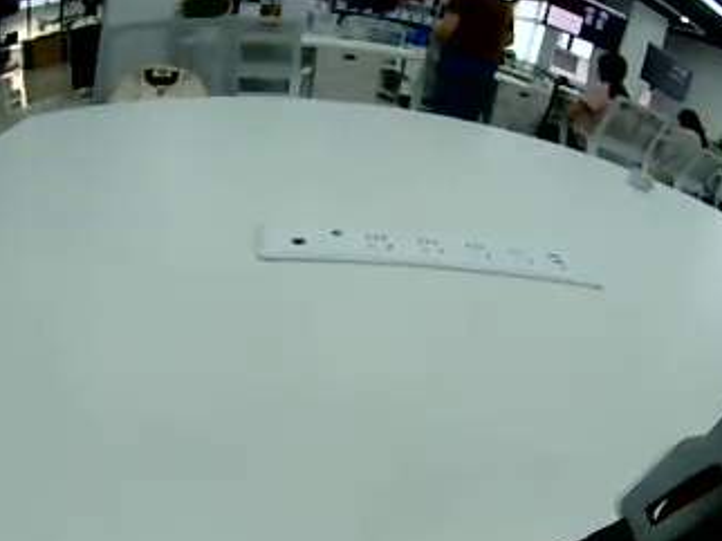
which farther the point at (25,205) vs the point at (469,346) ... point at (25,205)
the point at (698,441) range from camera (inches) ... 4.1
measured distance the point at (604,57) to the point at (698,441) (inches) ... 130.2
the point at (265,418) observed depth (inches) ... 8.1
